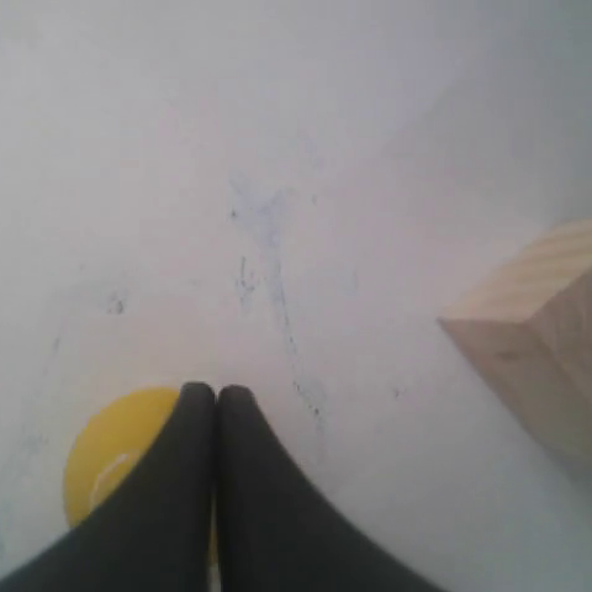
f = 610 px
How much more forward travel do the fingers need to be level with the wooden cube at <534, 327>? 4.6 cm
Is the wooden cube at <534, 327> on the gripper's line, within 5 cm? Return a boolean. false
